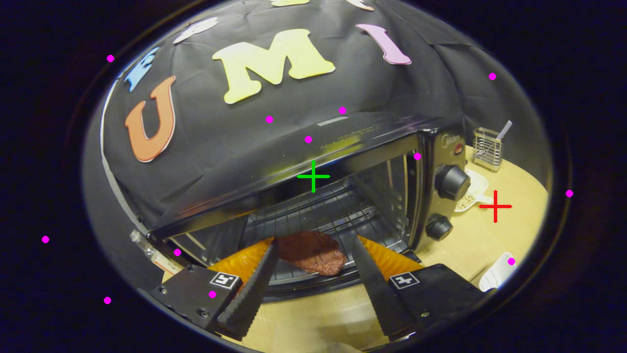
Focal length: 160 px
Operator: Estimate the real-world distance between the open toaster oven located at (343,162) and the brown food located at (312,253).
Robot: around 128 millimetres
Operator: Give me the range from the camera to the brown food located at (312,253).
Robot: around 160 millimetres
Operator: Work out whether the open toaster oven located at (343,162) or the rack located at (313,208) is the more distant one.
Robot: the rack
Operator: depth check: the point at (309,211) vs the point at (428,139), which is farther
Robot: the point at (309,211)
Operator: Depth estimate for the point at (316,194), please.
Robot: around 319 millimetres
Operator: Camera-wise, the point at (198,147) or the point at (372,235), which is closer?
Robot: the point at (372,235)
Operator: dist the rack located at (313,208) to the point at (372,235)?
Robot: around 125 millimetres
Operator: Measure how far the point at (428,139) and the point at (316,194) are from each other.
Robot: around 252 millimetres
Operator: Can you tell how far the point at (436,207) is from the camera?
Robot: around 124 millimetres
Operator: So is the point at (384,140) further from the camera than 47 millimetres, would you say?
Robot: yes
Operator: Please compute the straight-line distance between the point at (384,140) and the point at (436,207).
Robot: around 103 millimetres
